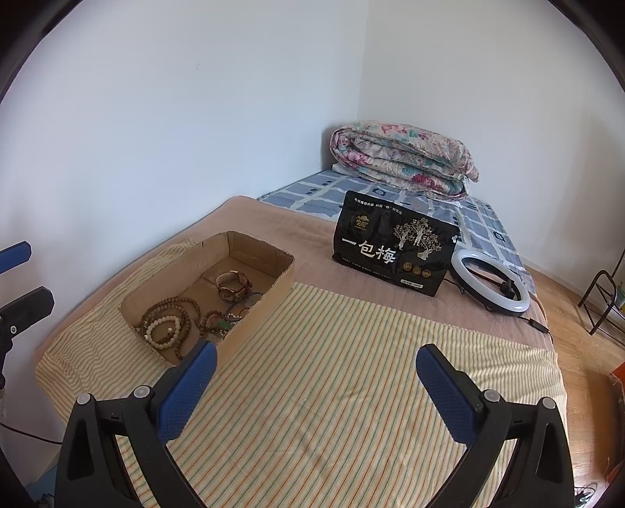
Comparing how far the folded floral quilt located at 406,158 and the point at 452,251 are from the camera, the nearer is the point at 452,251.
From the viewpoint, the black snack bag located at 395,250 is farther than the shallow cardboard box located at 266,299 by approximately 114 mm.
The brown-strapped watch located at 234,287 lies at roughly 398 mm from the camera.
The additional distance from the camera to the point at 126,327, beyond the point at 241,420, is 73 mm.
The depth of the point at 259,130 exceeds that of the point at 500,342 by 341 mm.
